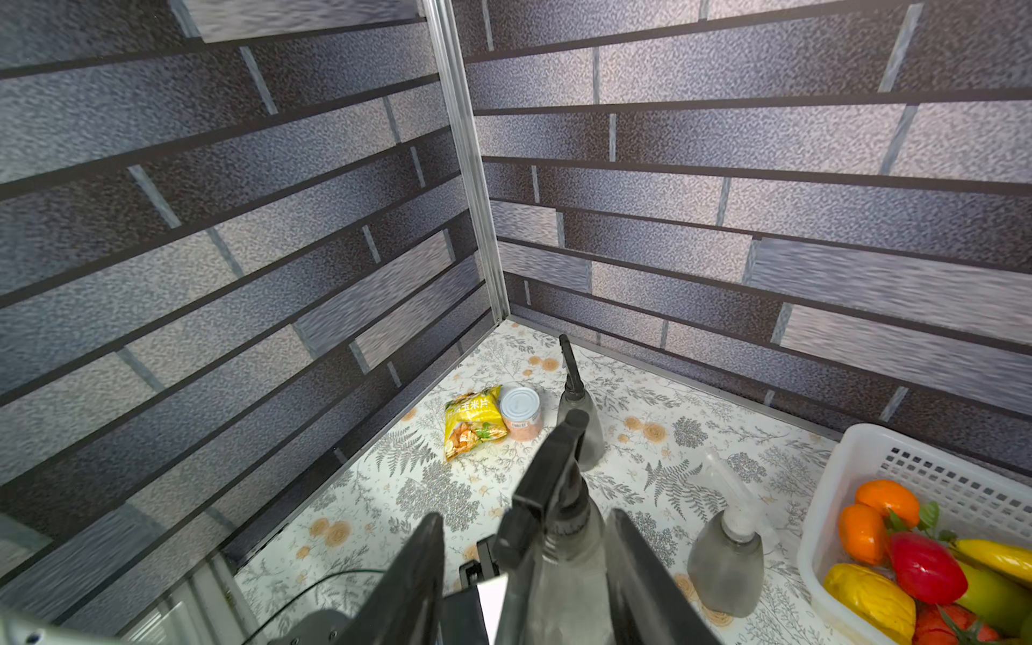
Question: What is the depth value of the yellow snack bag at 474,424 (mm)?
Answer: Close to 679 millimetres.

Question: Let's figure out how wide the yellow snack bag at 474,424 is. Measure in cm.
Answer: Maybe 10.8 centimetres.

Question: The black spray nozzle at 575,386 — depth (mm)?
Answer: Estimated at 544 millimetres.

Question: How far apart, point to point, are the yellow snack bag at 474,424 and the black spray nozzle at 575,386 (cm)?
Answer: My estimate is 23.3 centimetres.

